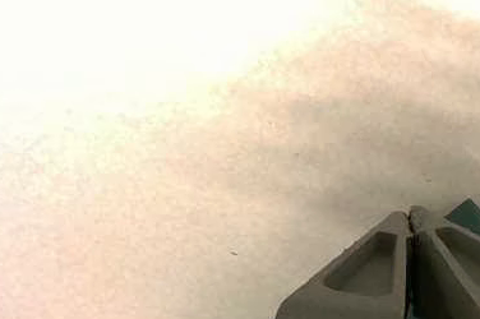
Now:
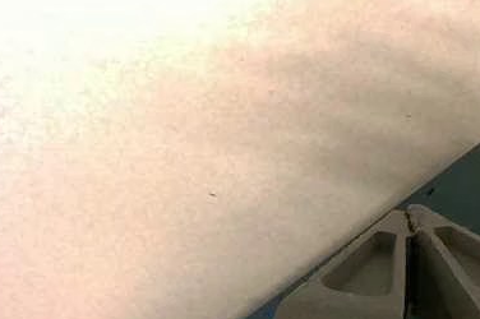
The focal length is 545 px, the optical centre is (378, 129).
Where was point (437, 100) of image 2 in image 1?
[443, 152]
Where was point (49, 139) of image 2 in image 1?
[74, 193]
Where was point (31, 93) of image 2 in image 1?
[60, 149]
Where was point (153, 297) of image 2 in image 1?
out of view
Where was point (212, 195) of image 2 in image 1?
[227, 247]
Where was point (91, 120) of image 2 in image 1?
[115, 174]
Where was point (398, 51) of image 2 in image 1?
[406, 106]
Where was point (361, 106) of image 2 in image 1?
[371, 159]
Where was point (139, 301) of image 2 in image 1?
out of view
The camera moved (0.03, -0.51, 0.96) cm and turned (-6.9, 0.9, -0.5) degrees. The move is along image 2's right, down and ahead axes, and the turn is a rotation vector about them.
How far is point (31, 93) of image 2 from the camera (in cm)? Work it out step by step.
Same point in image 1: (60, 149)
Lens distortion: small
Corrected for the turn = (60, 149) rotated by (6.9, -0.9, 0.5) degrees = (48, 80)
Shift in x = 48 - 31 = 17 px
Pixels from centre = 48 - 378 = -330 px
Depth = (focal length · move right - pixels from centre · move ahead) / shift = (545 · 0.03 - (-330) · 0.96) / 17 = (16.35 - (-316.8)) / 17 = 333.15 / 17 = 19.6 cm
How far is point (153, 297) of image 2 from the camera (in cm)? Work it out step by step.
Same point in image 1: out of view, so can't triangulate
Estimated depth ≈ 22.4 cm
